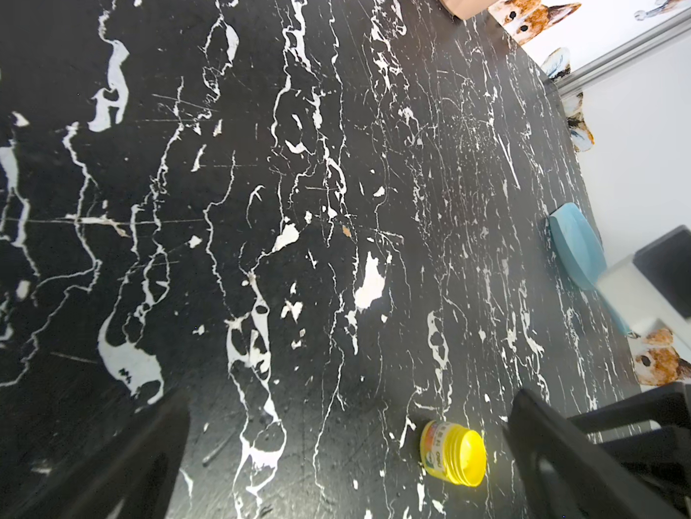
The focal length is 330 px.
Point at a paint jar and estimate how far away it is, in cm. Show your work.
Pixel: (451, 445)
Edge pixels: (420, 446), (486, 460)
Size in pixels = √((486 - 420)² + (460 - 446)²) = 67 px
Actual size ≈ 4.3 cm
Depth = focal length × actual size / size in pixels = 330 × 4.3 / 67 = 21.2 cm
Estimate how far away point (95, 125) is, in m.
0.16
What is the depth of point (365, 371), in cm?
21.9
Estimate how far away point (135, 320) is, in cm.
14.8
